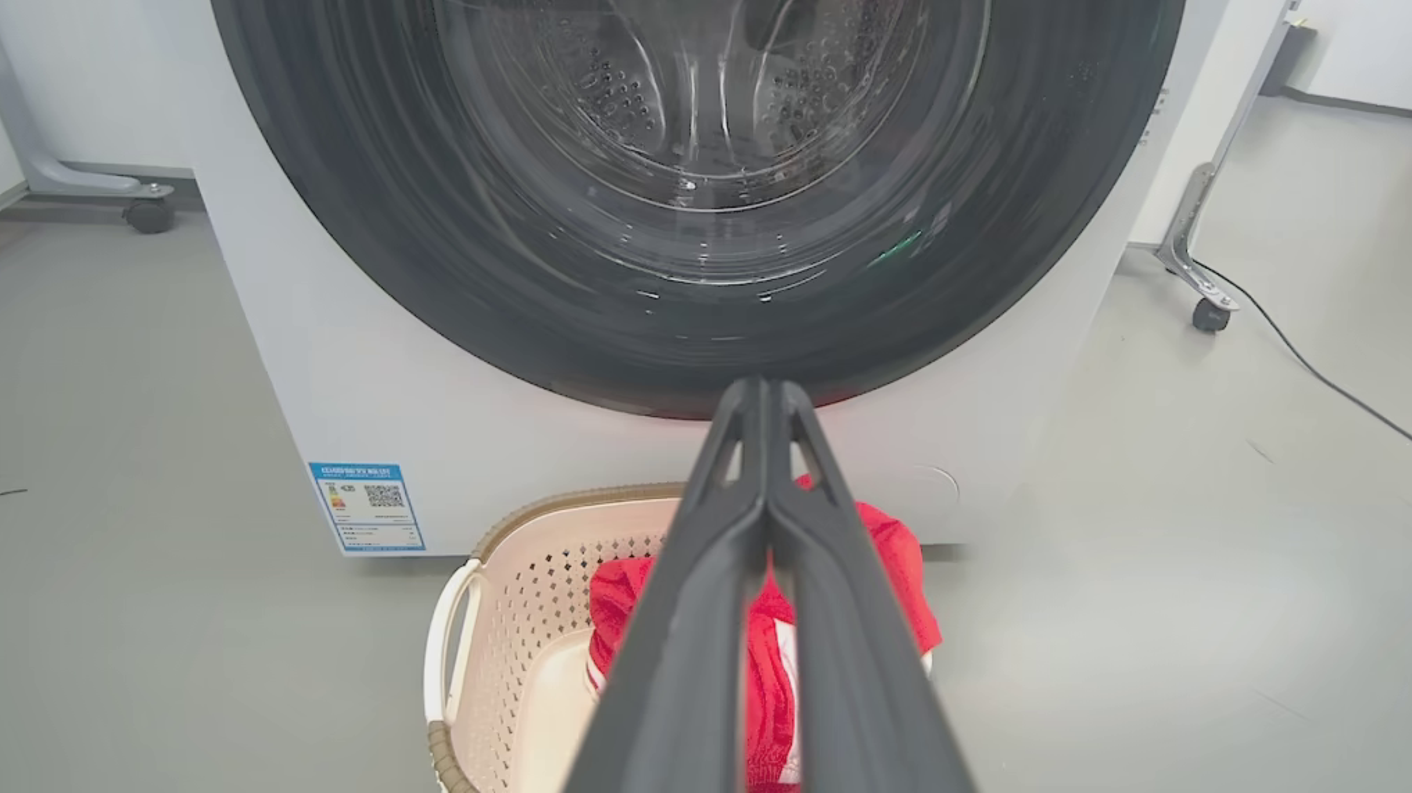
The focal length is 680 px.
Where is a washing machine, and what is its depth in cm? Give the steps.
Pixel: (666, 74)
Opposite edges: (197, 174), (1120, 174)
Span in the image = 1120 - 197 = 923 px
Physical span ≈ 47.6 cm
Depth = focal length * physical span / span in the image = 680 * 47.6 / 923 = 35.1 cm
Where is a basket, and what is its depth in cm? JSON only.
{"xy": [506, 693], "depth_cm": 43.2}
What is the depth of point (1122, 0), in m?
0.311
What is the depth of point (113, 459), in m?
0.592
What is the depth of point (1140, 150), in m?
0.391
